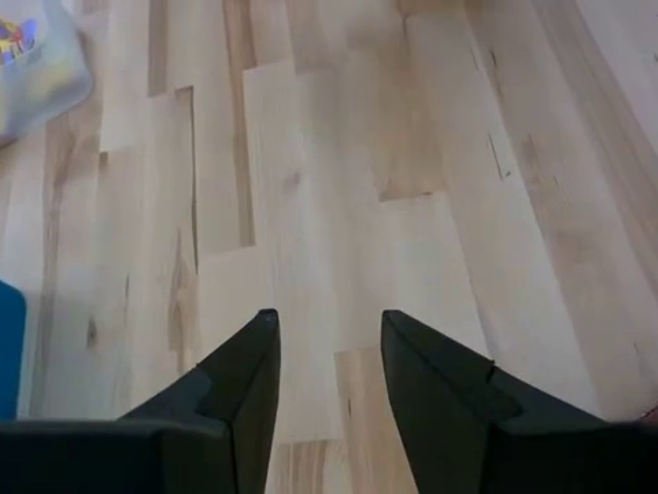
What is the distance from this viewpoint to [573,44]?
1.026 ft

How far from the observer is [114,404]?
0.282m

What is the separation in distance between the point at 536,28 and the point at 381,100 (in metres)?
0.117

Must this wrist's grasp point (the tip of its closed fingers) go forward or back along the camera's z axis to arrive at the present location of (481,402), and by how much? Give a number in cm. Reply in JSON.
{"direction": "back", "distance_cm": 4.5}

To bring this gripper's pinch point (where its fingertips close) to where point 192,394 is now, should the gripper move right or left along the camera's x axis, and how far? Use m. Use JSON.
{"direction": "left", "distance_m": 0.021}

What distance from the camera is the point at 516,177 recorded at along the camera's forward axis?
28.8 cm

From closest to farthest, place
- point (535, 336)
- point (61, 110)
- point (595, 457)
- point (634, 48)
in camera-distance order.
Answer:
1. point (595, 457)
2. point (535, 336)
3. point (634, 48)
4. point (61, 110)

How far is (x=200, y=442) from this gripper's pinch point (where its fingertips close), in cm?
6.7

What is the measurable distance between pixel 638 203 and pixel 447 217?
0.105 m

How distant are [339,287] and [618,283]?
6.11 inches

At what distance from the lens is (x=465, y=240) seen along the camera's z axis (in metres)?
0.279

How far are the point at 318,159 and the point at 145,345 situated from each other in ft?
0.577

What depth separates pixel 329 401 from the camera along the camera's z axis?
0.854 feet

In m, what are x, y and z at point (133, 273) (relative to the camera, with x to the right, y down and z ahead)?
(-0.143, 0.019, 0.313)

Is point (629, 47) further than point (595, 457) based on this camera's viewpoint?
Yes

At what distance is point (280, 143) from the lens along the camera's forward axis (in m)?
0.329

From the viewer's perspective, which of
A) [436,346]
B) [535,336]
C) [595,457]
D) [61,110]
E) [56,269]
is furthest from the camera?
[61,110]

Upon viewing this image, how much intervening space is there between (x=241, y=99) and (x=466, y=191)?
0.187m

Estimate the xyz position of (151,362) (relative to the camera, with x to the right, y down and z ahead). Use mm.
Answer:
(-119, 78, 287)

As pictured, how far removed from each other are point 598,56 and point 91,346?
0.396 metres

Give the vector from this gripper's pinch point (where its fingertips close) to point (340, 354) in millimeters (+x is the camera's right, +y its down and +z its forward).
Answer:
(6, 45, 159)

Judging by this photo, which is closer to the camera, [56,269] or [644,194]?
[644,194]

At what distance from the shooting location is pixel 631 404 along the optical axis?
236 mm

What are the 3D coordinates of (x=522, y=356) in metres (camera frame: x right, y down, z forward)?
(0.106, 0.060, 0.251)

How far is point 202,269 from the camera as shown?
0.999 feet

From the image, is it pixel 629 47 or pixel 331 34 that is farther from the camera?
pixel 331 34

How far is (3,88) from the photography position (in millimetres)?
341
